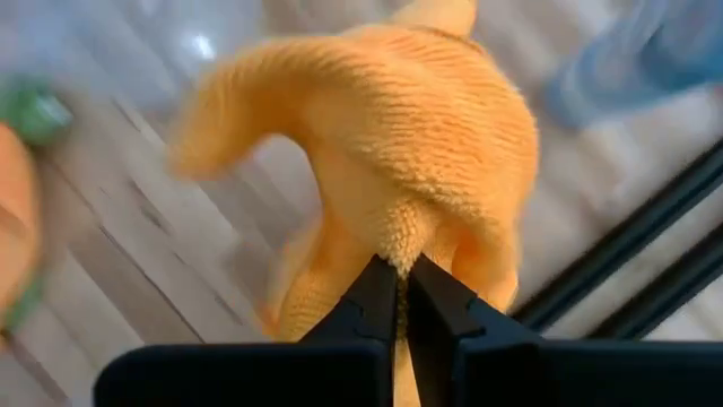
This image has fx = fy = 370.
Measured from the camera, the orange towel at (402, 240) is 9.6 cm away.
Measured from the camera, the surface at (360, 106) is 9.8 cm away.
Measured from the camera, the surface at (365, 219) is 10.3 cm away.
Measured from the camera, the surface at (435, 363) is 7.0 cm away.
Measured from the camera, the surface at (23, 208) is 30.2 cm away.
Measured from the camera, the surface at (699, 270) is 30.2 cm away.
